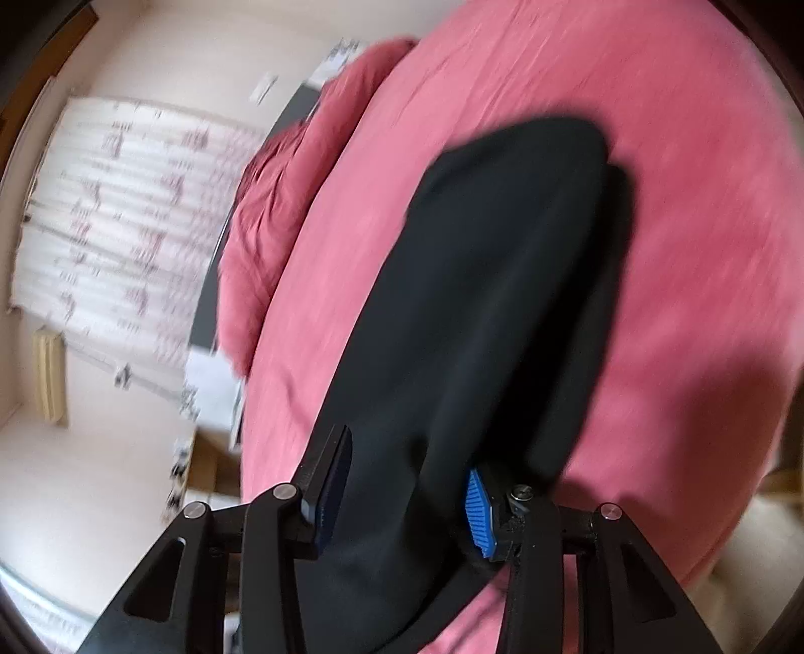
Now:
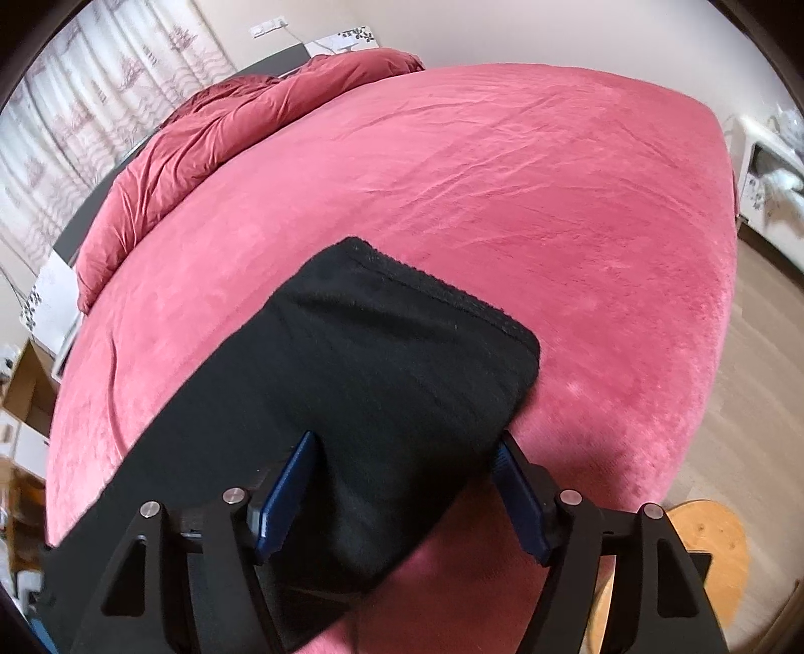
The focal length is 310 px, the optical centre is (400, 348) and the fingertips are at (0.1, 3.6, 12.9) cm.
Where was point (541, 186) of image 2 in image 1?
[558, 58]
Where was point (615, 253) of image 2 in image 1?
[637, 64]
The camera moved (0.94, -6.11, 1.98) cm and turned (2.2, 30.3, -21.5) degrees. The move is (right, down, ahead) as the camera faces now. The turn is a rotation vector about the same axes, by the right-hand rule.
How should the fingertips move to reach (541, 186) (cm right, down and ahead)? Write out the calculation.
Match in image 1: (558, 58)
Lens distortion: too large to triangulate
Depth by eye ≈ 20.1 cm
Right of the camera ≈ 11.1 cm
Down from the camera ≈ -12.8 cm
From the fingertips = (right, down, depth) - fingertips = (11.1, -12.8, 20.1) - (0.1, 3.6, 12.9) = (11.0, -16.4, 7.2) cm
Between the fingers? no
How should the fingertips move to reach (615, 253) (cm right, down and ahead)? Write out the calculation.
Match in image 1: (637, 64)
Lens distortion: too large to triangulate
Depth by eye ≈ 14.7 cm
Right of the camera ≈ 13.0 cm
Down from the camera ≈ -5.8 cm
From the fingertips = (right, down, depth) - fingertips = (13.0, -5.8, 14.7) - (0.1, 3.6, 12.9) = (12.9, -9.4, 1.8) cm
Between the fingers? no
